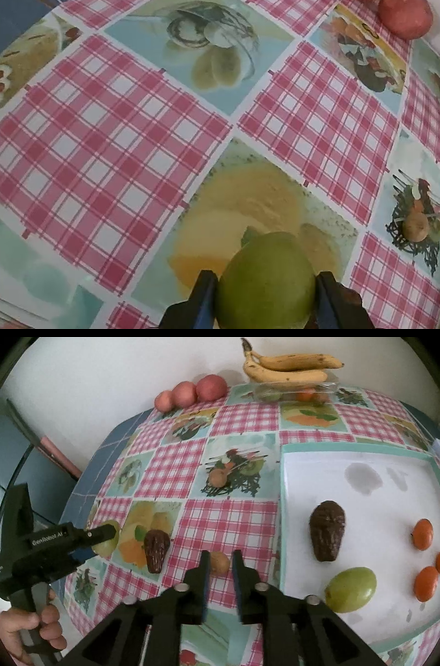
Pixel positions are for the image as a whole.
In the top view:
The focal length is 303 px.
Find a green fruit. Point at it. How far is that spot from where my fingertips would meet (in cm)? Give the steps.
Where the fingertips would meet: at (262, 277), depth: about 13.1 cm
Green fruit: at (265, 290), depth: about 10.6 cm
Ahead = object depth - fingertip depth = 10.6 - 13.1 = -2.5 cm
Right of the fingertips: about 0.1 cm
Down from the fingertips: about -0.2 cm
Total distance = sqrt(ahead^2 + right^2 + down^2) = sqrt((-2.5)^2 + 0.1^2 + (-0.2)^2) = 2.5 cm
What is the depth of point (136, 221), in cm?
15.2
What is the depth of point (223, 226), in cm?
17.3
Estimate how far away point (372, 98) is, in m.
0.265
